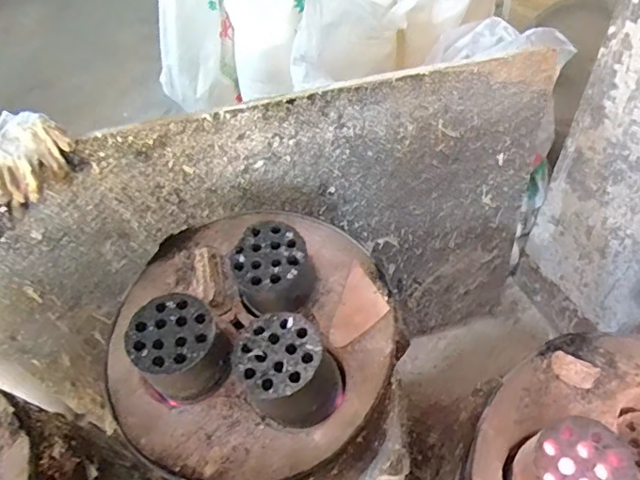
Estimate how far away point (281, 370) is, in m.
0.572
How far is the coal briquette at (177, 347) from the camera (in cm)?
64.1
